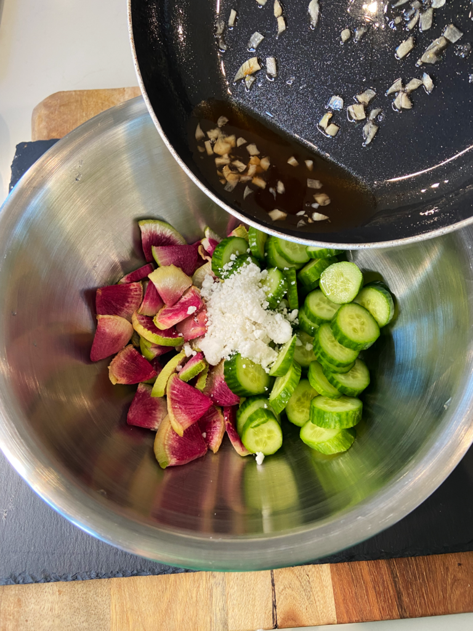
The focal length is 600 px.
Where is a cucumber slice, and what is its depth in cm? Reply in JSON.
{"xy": [327, 439], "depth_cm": 36.4}
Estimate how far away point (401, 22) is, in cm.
29.9
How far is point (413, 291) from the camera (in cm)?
38.2
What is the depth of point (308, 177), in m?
0.325
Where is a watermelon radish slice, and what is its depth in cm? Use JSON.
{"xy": [184, 403], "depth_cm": 38.2}
